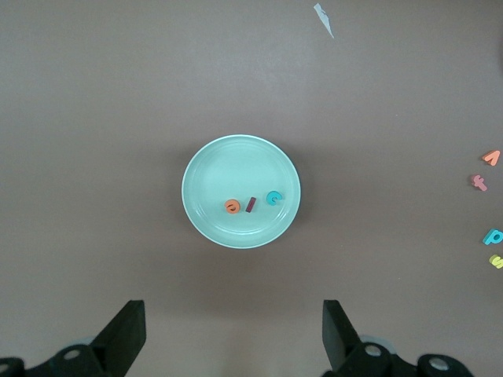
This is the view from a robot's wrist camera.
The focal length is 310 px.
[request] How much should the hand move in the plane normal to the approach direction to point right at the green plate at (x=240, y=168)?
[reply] left 0.014m / up 0.071m
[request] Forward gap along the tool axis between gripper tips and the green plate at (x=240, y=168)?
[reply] 0.363m
